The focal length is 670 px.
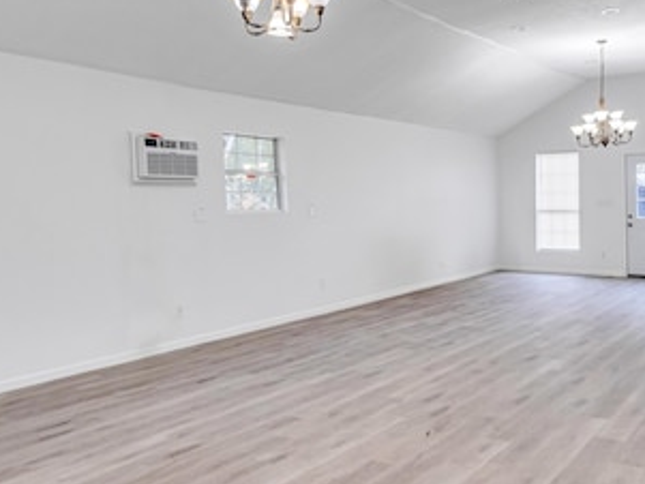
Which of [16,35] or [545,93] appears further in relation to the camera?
[545,93]

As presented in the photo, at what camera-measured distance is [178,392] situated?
498 centimetres

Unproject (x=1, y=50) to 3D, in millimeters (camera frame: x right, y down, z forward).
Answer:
(-2297, -1405, 5170)

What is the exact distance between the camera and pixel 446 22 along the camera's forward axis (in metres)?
6.54

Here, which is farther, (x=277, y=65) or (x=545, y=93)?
(x=545, y=93)

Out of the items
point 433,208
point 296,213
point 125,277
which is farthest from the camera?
point 433,208

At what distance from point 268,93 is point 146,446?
4144mm

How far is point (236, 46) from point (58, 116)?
1.56 meters

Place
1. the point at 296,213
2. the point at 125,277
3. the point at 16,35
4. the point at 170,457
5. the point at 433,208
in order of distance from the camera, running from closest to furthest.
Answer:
the point at 170,457
the point at 16,35
the point at 125,277
the point at 296,213
the point at 433,208

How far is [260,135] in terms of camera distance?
722 cm

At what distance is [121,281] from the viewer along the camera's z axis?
19.6ft

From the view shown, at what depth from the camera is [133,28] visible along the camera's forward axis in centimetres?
531

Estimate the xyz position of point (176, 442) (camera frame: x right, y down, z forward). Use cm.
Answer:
(-79, 111, 399)

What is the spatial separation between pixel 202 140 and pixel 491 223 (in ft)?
20.5

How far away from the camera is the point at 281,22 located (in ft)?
11.3

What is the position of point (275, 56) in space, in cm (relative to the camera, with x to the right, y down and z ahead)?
(-43, -176, 640)

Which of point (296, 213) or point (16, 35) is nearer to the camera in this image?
point (16, 35)

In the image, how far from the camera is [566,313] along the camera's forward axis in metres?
7.25

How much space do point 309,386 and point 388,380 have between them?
0.58 meters

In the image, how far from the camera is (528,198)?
11072 millimetres

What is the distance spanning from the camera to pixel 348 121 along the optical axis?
27.3 ft

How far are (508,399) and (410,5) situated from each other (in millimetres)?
3600

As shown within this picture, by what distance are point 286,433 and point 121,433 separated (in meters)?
0.98
